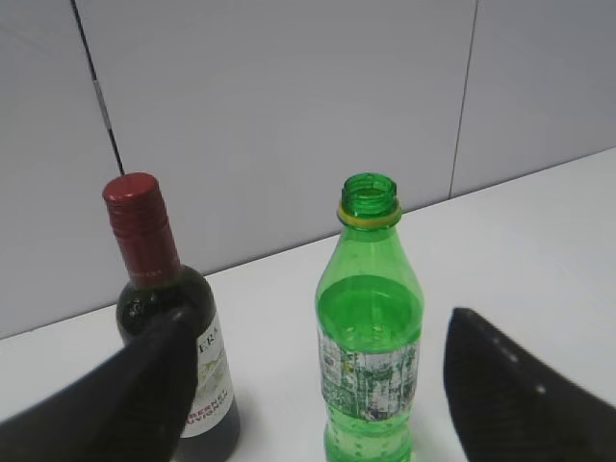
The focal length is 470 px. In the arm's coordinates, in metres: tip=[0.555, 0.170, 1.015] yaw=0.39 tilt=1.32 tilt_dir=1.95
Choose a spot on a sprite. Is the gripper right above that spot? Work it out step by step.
Sprite: at (371, 386)
Where the gripper would land: below the picture
Gap right in the picture ≈ 0.039 m
Gap up in the picture ≈ 0.085 m
Picture right, in the arm's axes = (cos(yaw), sin(yaw)) = (cos(0.39), sin(0.39)) = (0.925, 0.380)
Picture up, in the arm's axes = (-sin(yaw), cos(yaw)) = (-0.380, 0.925)
Move = gap right × picture right + gap up × picture up = 0.039 × (0.925, 0.380) + 0.085 × (-0.380, 0.925) = (0.004, 0.093) m
New position = tip + move = (0.555, 0.170) + (0.004, 0.093) = (0.559, 0.263) m
Length of the move = √(0.004² + 0.093²) = 0.093 m
Lined up (within 0.02 m)? 0.093 ≥ 0.02, so no
